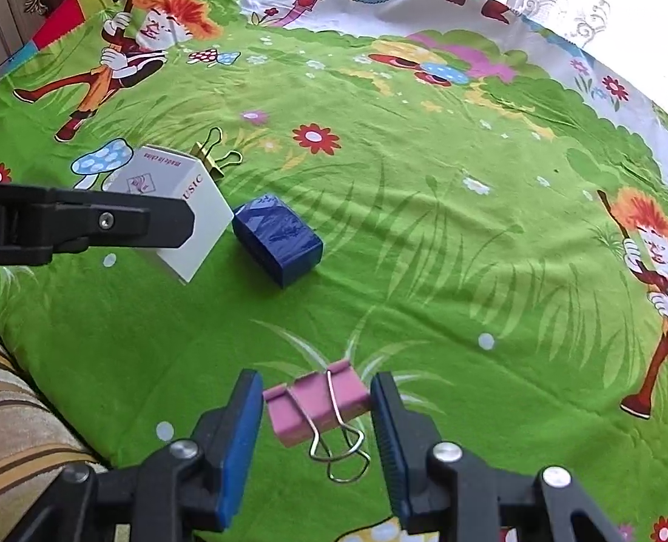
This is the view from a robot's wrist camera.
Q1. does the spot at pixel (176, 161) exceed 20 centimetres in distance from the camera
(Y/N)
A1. N

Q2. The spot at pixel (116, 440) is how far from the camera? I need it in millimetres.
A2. 155 millimetres

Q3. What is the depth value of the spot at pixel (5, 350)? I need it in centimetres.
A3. 17.4 centimetres

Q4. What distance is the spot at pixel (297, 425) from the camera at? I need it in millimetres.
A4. 113 millimetres

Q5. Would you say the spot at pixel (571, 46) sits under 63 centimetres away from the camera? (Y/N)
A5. Y

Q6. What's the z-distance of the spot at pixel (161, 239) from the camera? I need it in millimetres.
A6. 126 millimetres

